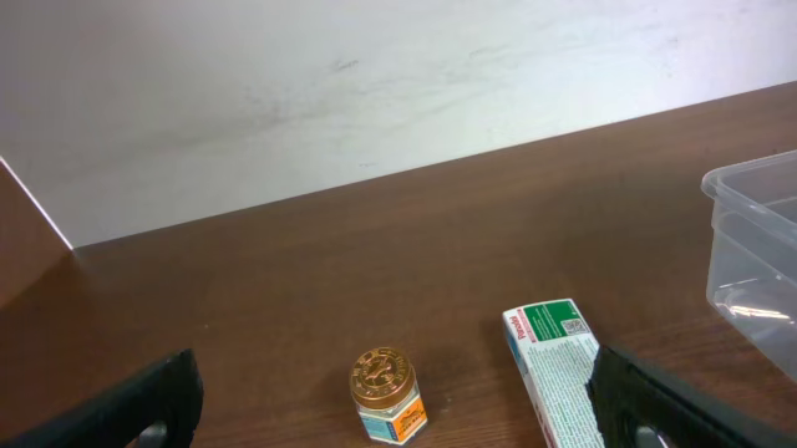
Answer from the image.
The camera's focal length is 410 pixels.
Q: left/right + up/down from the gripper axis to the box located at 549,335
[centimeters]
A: 10.0 cm right / 11.1 cm down
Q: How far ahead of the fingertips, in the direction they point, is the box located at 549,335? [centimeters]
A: about 13.7 cm
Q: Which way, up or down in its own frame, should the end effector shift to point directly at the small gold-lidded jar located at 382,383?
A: down
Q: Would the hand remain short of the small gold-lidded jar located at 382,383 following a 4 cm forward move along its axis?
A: yes
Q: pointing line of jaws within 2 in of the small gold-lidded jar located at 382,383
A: no
